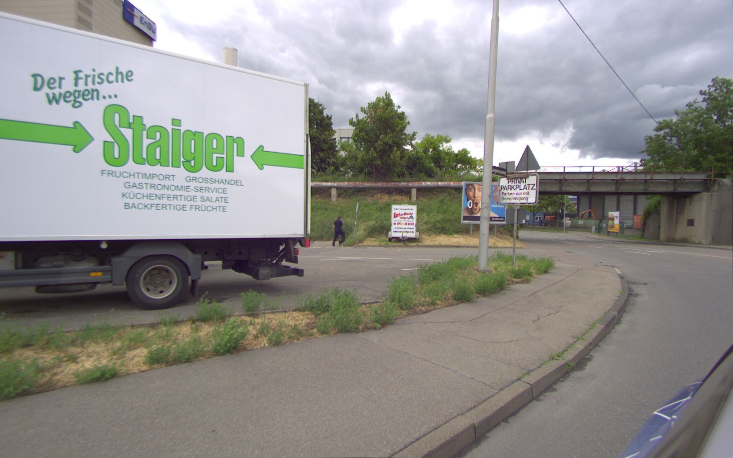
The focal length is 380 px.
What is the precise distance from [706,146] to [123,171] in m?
54.6

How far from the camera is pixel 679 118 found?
38.5 meters

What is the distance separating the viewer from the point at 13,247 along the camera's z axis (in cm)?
509

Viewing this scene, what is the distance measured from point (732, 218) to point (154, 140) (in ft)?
138

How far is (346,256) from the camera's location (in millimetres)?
14266

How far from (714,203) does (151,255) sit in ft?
141

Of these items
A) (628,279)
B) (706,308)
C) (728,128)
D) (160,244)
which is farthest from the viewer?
(728,128)

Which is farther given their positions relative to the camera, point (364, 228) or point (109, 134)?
point (364, 228)

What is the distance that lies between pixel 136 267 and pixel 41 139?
187cm

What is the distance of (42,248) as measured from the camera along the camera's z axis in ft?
17.3

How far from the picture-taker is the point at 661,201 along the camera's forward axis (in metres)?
39.9

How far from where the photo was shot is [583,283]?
9134mm

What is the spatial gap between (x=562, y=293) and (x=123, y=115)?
27.0 feet

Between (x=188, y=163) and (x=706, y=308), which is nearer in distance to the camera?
(x=188, y=163)

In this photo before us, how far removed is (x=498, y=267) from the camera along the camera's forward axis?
9.90 m

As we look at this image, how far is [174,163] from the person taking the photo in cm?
547

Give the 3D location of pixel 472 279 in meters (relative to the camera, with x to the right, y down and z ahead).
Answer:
(2.28, 1.09, 7.76)

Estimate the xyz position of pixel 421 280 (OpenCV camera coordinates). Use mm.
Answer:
(1087, 979, 6877)

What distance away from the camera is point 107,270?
509 cm

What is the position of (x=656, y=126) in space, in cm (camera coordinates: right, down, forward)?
(3198, -1022, 4107)

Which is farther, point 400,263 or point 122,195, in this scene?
point 400,263

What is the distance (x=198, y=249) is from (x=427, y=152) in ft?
129

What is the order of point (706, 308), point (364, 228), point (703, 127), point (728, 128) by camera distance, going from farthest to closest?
point (703, 127) → point (728, 128) → point (364, 228) → point (706, 308)
